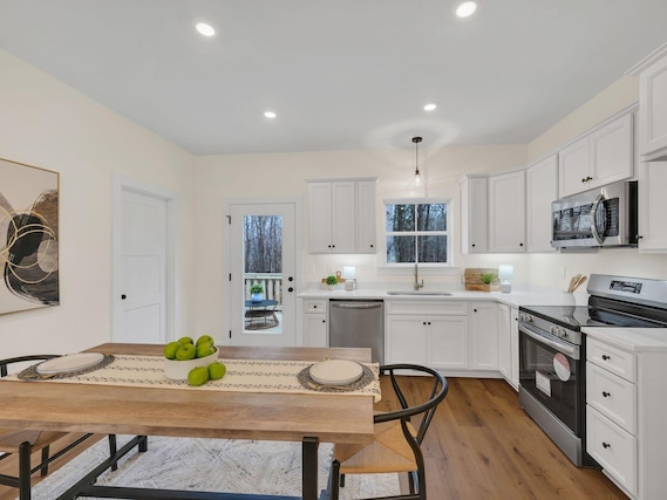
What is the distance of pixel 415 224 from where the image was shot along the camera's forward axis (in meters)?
4.01

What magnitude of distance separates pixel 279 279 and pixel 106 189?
2.07 meters

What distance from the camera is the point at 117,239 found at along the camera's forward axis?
3036 mm

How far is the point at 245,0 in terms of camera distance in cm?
167

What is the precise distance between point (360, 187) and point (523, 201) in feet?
5.99

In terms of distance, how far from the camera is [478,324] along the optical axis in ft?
10.6

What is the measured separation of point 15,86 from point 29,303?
1529 millimetres

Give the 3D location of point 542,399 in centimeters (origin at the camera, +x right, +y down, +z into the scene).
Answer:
(163, 117, 228)

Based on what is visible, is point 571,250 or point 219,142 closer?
point 571,250

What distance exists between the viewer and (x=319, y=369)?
146 cm

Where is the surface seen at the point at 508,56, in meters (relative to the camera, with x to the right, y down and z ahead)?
(1.21, -1.34, 2.04)

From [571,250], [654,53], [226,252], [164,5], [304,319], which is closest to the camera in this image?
[654,53]

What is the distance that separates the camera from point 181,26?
6.15ft

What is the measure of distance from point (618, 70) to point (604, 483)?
112 inches

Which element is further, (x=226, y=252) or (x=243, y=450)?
(x=226, y=252)

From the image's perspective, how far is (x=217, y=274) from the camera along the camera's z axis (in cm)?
425

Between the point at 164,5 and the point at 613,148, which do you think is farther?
the point at 613,148

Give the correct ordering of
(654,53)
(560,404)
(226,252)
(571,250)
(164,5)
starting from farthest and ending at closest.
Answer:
(226,252) > (571,250) > (560,404) > (164,5) > (654,53)

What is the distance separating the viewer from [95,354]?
1.74m

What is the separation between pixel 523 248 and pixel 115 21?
3.87 m

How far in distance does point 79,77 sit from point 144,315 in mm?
2339

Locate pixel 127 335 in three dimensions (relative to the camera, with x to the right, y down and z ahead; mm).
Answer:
(-2152, 899, 3304)

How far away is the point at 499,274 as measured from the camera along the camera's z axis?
358 centimetres
